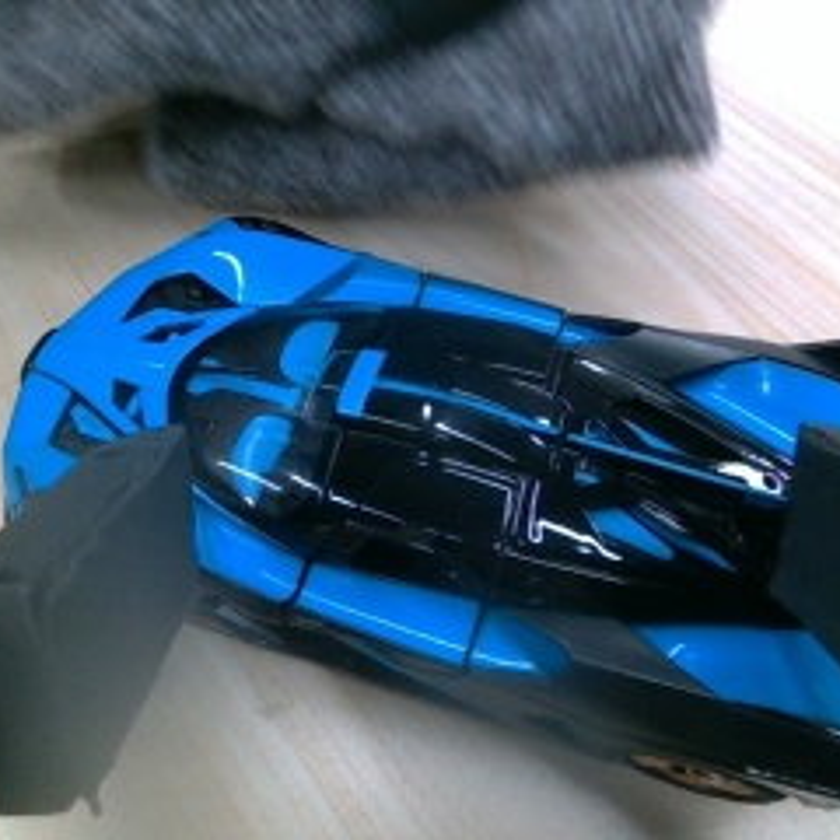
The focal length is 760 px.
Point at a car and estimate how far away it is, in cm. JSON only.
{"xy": [495, 467], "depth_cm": 10.1}
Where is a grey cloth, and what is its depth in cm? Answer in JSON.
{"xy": [351, 82], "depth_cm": 13.4}
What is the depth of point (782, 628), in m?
0.09
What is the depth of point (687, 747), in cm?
9.2
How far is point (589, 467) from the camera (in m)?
0.10
